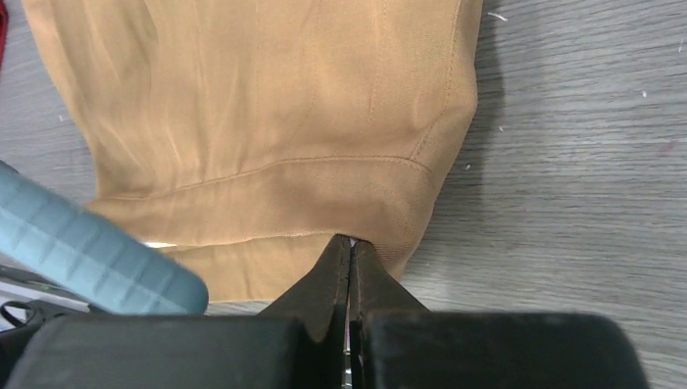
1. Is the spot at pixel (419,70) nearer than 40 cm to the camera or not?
Yes.
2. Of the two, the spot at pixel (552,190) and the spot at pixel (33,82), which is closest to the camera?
The spot at pixel (552,190).
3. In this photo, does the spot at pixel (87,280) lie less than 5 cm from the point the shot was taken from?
No.
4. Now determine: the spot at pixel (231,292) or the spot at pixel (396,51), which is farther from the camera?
The spot at pixel (231,292).
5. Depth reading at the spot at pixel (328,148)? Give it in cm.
22.9 cm.
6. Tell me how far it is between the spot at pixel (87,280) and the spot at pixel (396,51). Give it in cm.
16.5 cm.
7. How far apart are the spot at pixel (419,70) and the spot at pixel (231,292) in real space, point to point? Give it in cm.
18.3 cm.
